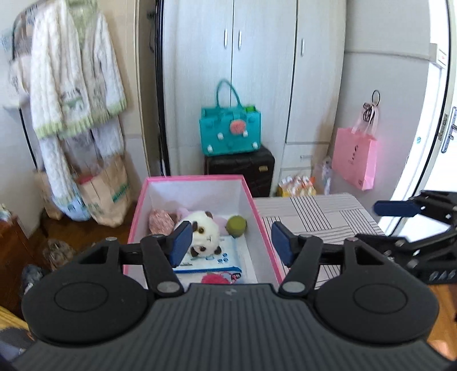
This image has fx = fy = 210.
From the camera, how far is the pink paper bag, in inches?
Answer:
38.9 inches.
